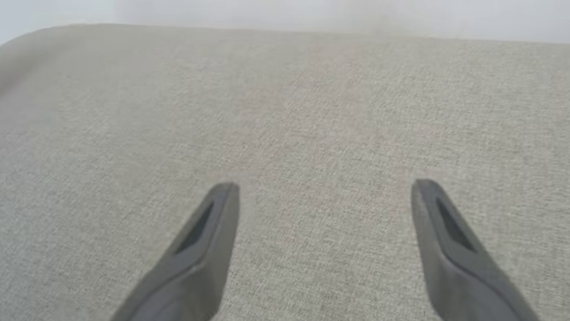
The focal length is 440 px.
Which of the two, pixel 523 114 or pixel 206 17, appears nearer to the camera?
pixel 523 114

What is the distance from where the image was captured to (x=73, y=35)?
21.19 inches

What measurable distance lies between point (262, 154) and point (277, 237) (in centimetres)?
6.8

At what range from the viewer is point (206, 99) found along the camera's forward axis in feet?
1.12

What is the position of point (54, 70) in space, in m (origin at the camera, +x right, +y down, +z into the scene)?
(-0.224, -0.088, 0.454)

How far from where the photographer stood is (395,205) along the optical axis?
219mm

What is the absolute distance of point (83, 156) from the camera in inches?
12.42

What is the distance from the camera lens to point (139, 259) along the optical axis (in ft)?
0.77

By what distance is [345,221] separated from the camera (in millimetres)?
219

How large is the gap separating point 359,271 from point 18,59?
1.540ft

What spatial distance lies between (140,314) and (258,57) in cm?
33.5

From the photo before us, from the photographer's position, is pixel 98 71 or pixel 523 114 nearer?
pixel 523 114

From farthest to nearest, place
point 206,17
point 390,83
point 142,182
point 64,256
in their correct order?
1. point 206,17
2. point 390,83
3. point 142,182
4. point 64,256

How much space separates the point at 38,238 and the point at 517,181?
0.890 ft

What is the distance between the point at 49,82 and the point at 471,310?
1.476ft

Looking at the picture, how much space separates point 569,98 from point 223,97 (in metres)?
0.24

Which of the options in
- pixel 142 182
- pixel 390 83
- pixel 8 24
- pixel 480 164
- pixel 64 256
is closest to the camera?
pixel 480 164

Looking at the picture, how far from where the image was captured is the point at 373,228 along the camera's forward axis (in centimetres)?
21.2

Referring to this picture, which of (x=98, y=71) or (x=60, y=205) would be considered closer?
(x=60, y=205)

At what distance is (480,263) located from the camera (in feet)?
0.26

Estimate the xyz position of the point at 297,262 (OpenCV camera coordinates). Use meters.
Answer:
(0.006, 0.049, 0.208)

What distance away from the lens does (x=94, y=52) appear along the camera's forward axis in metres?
0.47

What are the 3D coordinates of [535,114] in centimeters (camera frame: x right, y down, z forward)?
(15.5, -2.9, 25.0)
